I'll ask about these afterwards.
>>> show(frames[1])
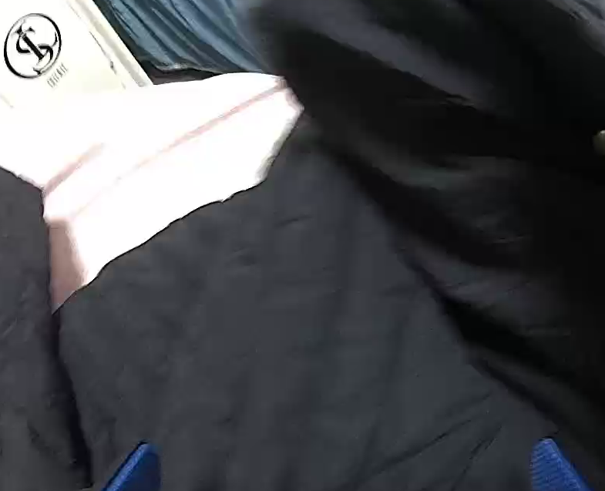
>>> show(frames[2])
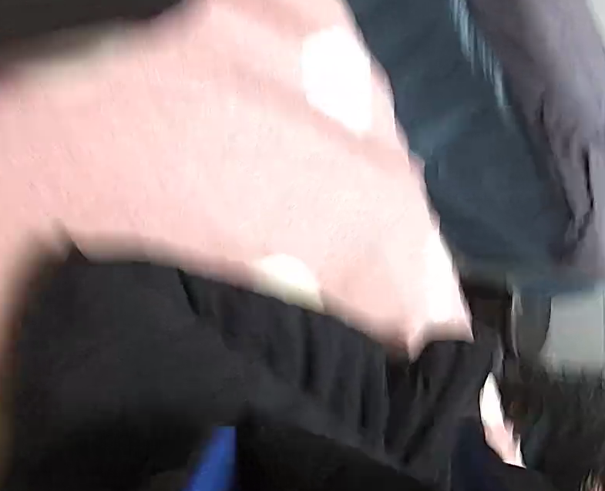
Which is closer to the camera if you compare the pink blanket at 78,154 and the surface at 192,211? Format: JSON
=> {"value": "pink blanket at 78,154"}
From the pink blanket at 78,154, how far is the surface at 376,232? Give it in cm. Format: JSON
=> {"value_cm": 21.1}
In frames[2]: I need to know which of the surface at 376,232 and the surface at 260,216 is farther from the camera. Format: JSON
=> {"value": "surface at 376,232"}
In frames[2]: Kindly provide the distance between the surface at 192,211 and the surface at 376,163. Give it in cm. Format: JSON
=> {"value_cm": 15.6}
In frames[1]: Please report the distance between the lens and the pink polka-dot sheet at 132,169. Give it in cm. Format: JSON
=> {"value_cm": 34.3}
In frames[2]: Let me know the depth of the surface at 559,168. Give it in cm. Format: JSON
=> {"value_cm": 71.1}
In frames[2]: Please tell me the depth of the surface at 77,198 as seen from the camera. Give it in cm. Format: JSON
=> {"value_cm": 18.9}
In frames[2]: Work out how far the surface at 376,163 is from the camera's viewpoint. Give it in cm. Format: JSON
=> {"value_cm": 33.7}
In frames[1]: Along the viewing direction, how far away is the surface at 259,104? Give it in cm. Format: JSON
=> {"value_cm": 33.5}
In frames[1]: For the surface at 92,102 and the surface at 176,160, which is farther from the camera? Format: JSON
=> {"value": "surface at 92,102"}
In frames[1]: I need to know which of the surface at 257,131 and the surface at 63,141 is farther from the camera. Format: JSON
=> {"value": "surface at 63,141"}
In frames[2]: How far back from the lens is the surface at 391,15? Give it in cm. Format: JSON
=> {"value_cm": 84.9}
